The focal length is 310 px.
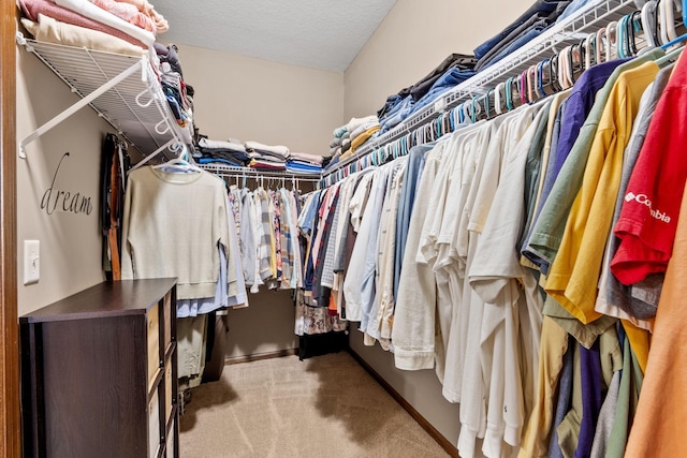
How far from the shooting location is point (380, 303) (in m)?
1.21

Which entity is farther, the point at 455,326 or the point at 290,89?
the point at 290,89

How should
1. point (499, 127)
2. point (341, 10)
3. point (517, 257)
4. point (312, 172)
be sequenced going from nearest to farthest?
point (517, 257), point (499, 127), point (341, 10), point (312, 172)

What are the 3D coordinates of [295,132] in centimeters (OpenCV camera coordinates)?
(-48, -96, 308)

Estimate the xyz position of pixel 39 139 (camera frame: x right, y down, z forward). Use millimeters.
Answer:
(-939, -275, 954)

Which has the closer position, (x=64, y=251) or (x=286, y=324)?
(x=64, y=251)

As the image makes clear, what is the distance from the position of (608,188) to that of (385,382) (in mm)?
2132

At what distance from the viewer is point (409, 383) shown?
6.65ft

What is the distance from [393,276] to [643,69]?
847 mm

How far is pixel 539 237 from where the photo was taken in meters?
0.61

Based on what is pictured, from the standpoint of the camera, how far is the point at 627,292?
538mm

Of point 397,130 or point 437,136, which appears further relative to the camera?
point 397,130

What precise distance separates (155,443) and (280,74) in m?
2.97

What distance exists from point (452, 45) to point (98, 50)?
1.61 metres

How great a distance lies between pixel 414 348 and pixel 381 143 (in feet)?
3.92

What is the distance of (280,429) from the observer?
1.82m

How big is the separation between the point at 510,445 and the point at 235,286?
60.6 inches

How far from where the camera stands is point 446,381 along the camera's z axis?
0.98 metres

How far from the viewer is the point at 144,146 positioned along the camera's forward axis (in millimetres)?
1936

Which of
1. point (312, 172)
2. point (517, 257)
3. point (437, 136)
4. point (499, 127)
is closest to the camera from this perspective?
point (517, 257)

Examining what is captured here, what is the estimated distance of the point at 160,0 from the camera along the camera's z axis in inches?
85.7

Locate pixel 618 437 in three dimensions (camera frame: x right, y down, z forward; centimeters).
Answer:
(50, 38, 56)

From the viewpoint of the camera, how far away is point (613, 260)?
52 cm
